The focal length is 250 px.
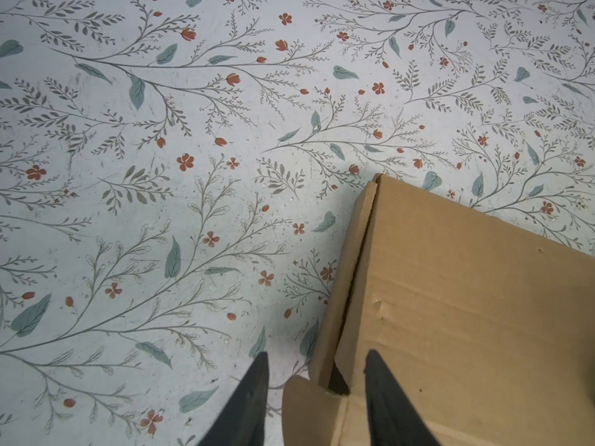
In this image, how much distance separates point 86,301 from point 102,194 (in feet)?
0.294

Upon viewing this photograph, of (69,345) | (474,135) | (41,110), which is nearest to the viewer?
(69,345)

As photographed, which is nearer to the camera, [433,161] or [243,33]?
[433,161]

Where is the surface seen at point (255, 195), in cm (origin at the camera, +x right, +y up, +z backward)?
(-4.1, 2.6, -25.7)

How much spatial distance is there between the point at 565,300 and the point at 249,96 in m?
0.344

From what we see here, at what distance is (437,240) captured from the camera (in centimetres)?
19.3

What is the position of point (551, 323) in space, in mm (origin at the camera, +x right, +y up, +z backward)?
(192, -71, -174)

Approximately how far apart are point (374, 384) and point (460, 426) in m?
0.108

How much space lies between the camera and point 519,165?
28.9 cm

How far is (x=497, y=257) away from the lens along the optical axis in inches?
7.66

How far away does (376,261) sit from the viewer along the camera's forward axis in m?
0.175

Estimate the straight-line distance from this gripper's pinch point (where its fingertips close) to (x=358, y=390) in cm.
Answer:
5.7

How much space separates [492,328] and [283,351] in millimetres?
164

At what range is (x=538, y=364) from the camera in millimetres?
158

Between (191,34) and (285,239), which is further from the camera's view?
(191,34)

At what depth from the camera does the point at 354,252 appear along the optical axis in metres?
0.196

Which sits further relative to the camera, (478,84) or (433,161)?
(478,84)

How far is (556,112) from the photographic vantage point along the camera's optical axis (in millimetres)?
314

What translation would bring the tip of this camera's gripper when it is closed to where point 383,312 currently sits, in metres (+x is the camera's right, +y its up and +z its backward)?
(0.049, -0.003, -0.065)

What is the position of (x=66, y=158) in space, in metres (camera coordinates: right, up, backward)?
(-0.216, 0.056, -0.253)

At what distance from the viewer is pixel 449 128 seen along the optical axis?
0.294m

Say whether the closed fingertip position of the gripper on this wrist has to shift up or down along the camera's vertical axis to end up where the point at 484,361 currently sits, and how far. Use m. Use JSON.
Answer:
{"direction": "down", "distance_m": 0.033}

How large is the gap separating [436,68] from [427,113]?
7.0 cm

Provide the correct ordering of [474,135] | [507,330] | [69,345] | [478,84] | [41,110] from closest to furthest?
[507,330] < [69,345] < [41,110] < [474,135] < [478,84]

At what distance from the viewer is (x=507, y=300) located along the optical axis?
0.177m

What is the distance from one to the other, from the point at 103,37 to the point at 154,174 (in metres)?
0.164

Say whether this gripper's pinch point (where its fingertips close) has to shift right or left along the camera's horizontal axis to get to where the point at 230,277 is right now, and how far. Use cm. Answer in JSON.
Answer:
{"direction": "left", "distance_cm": 6.8}
